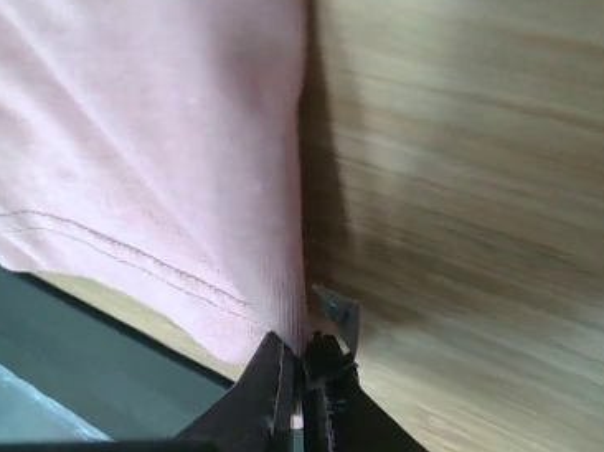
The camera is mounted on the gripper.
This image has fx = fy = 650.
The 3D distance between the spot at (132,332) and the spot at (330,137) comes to 14 centimeters.
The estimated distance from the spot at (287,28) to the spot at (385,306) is 6 centimeters.
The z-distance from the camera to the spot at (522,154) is 9 centimeters.
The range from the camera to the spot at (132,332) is 23 centimeters.
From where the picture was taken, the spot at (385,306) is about 13 centimeters away.
